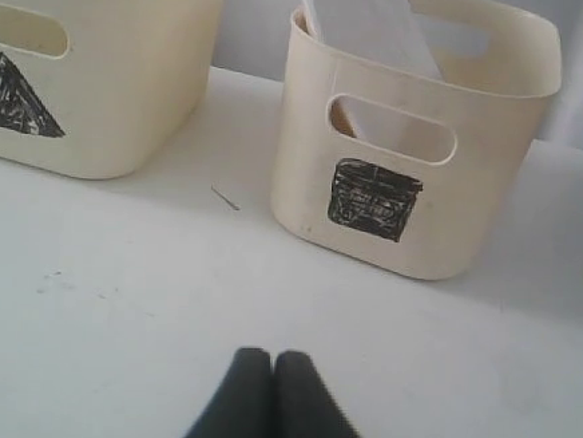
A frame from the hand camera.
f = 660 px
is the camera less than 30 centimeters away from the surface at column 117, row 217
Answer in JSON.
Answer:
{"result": false}
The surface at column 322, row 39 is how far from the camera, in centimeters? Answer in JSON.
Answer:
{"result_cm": 44.6}
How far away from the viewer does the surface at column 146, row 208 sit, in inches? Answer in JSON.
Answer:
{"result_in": 20.5}
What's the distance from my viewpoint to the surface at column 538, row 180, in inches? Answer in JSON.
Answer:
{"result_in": 27.0}
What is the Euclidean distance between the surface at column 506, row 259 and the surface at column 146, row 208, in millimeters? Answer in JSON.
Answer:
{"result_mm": 295}
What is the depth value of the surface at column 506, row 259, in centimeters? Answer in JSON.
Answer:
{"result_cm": 54.7}
